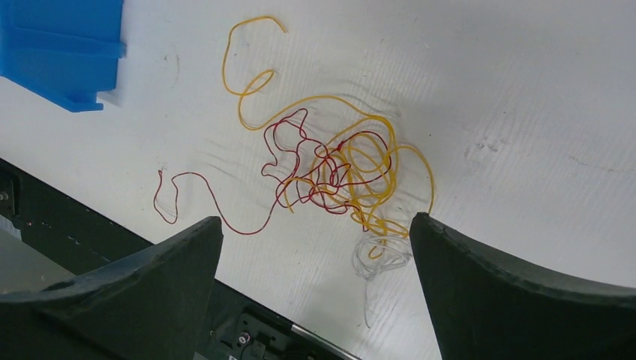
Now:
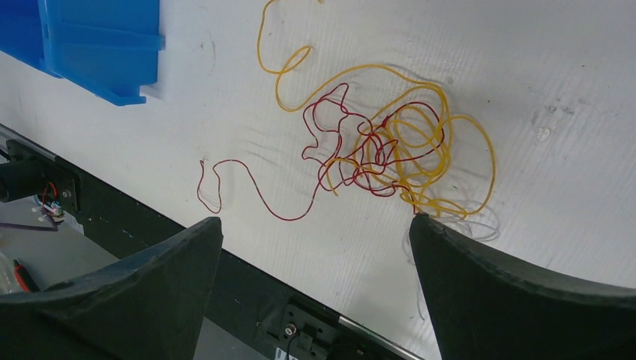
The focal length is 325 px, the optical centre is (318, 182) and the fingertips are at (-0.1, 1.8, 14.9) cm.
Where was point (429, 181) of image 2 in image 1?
[378, 202]
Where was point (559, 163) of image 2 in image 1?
[485, 191]
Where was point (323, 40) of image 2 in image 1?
[286, 66]
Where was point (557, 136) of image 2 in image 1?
[484, 169]
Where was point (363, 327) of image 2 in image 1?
[314, 334]
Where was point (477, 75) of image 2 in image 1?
[421, 111]
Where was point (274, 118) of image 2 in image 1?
[236, 135]
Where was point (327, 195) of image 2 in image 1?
[283, 211]
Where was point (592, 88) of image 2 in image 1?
[510, 132]
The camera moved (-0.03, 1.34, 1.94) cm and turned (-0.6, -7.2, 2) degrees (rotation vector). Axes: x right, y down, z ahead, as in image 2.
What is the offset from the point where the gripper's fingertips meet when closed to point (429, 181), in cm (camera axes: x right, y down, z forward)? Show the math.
Match in image 1: (378, 202)
Lens distortion: small
With the camera's turn undone = (378, 202) rotated by (0.6, 7.2, -2) degrees = (422, 196)
Disparity in y = 196 - 181 = 15 px
Pixels from centre = 196 - 182 = 14 px
Depth = (focal length * move down - pixels from centre * move ahead) / disparity = (325 * 1.34 - 14 * 1.94) / 15 = (435.5 - 27.16) / 15 = 408.34 / 15 = 27.2 cm
Right of the camera = (x - centre x) * depth / focal length = (429 - 318) * 27.2 / 325 = 9.3 cm
Down from the camera = (y - centre y) * depth / focal length = (181 - 182) * 27.2 / 325 = -0.1 cm
From the fingertips = (right, down, depth) - fingertips = (9.3, -0.1, 27.2) - (-0.1, 1.8, 14.9) = (9.4, -1.9, 12.3) cm
Between the fingers? no
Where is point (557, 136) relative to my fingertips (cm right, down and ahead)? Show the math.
Match in image 1: (484, 169)
Lens distortion: small
With the camera's turn undone = (484, 169) rotated by (0.6, 7.2, -2) degrees = (539, 157)
Disparity in y = 157 - 136 = 21 px
Pixels from centre = 157 - 182 = -25 px
Depth = (focal length * move down - pixels from centre * move ahead) / disparity = (325 * 1.34 - (-25) * 1.94) / 21 = (435.5 - (-48.5)) / 21 = 484 / 21 = 23.0 cm
Right of the camera ≈ 17.1 cm
Down from the camera ≈ -3.4 cm
From the fingertips = (right, down, depth) - fingertips = (17.1, -3.4, 23.0) - (-0.1, 1.8, 14.9) = (17.2, -5.2, 8.1) cm
Between the fingers? no
